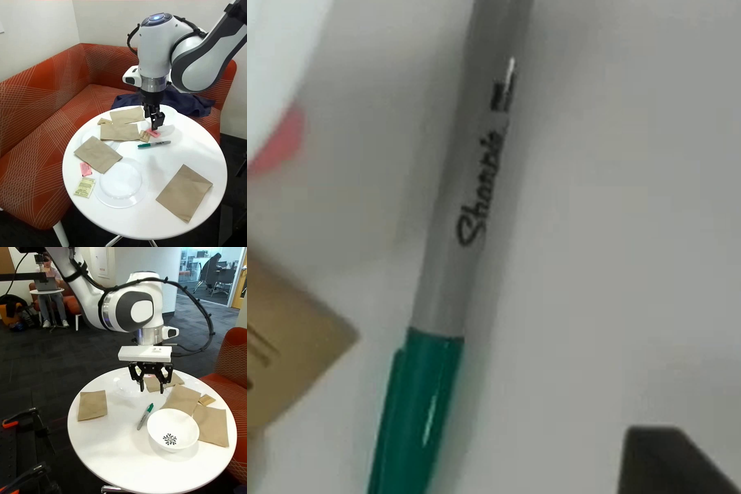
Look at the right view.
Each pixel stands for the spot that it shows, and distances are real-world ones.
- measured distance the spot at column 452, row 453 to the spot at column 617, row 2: 10.4 centimeters.
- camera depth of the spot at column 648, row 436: 16.6 centimeters.
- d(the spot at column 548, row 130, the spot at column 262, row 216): 6.4 centimeters.
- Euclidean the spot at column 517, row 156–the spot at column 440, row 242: 2.5 centimeters.
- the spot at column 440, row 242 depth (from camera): 26.5 centimeters.
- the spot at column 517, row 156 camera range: 27.2 centimeters.
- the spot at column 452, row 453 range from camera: 28.2 centimeters.
